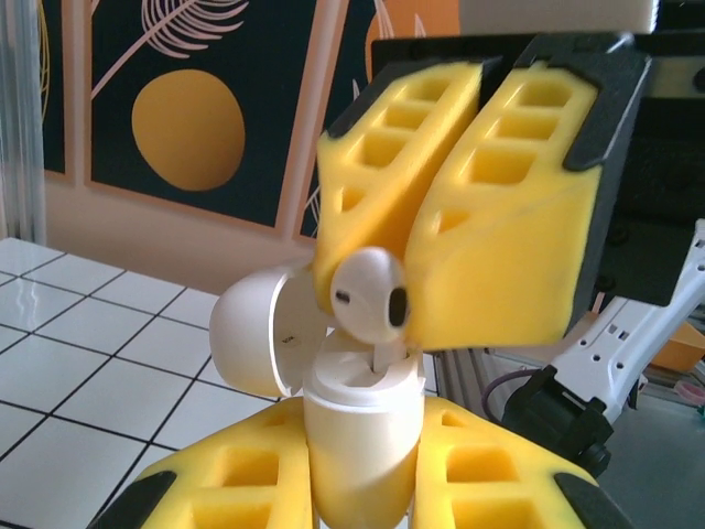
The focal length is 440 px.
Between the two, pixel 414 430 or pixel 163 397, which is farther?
pixel 163 397

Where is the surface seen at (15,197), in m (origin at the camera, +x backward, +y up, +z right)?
(-0.692, 0.111, -0.536)

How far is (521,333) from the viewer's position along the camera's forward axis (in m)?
0.076

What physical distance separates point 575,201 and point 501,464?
0.043m

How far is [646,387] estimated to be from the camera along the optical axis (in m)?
0.742

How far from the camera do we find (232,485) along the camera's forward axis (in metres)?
0.071

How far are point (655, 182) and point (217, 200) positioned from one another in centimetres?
65.8

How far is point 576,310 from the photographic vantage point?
81 mm

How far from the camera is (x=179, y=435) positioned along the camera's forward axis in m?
0.427

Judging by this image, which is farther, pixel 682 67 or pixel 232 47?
pixel 232 47

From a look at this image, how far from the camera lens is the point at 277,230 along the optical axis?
70.5cm

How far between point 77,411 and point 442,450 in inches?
18.31

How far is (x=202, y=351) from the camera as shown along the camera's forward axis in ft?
1.815

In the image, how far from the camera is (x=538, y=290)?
72 millimetres

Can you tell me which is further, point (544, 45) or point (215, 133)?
point (215, 133)

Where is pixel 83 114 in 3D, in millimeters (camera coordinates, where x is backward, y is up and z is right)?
(-662, 235, -410)

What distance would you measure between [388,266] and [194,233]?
0.703 metres
